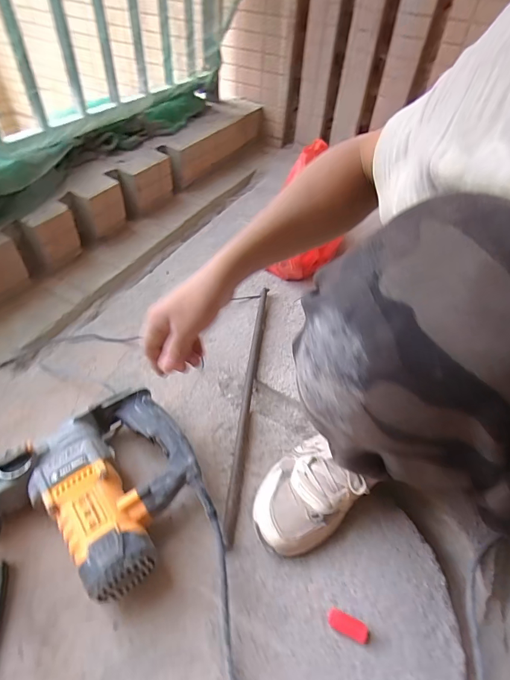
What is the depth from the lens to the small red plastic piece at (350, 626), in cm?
45.3
